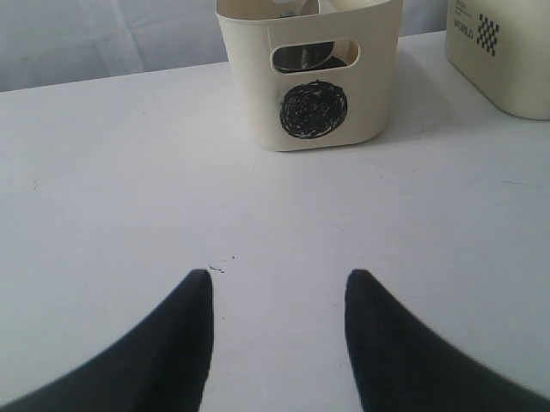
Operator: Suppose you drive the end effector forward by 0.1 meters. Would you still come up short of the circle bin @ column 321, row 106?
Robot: Yes
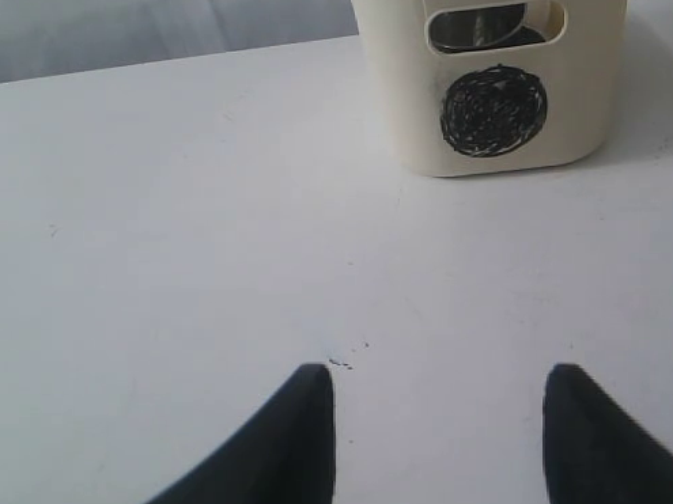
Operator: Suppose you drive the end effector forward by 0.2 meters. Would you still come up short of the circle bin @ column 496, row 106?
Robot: Yes
